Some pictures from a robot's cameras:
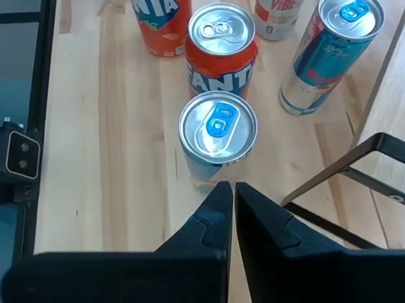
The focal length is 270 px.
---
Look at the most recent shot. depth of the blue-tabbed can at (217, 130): 18 cm
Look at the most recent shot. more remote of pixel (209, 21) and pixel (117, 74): Pixel (117, 74)
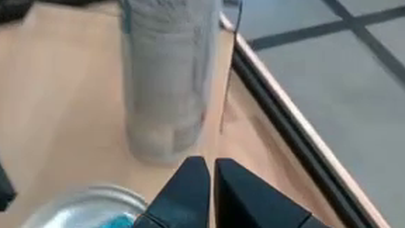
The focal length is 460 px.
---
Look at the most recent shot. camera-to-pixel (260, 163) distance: 51 cm
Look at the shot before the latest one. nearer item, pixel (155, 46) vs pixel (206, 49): Pixel (206, 49)
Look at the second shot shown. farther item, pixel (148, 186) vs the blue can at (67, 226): Pixel (148, 186)
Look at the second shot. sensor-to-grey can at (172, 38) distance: 23 cm
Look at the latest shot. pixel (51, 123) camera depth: 34 cm
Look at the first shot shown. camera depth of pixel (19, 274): 3 cm
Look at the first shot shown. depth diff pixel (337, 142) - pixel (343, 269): 28 cm
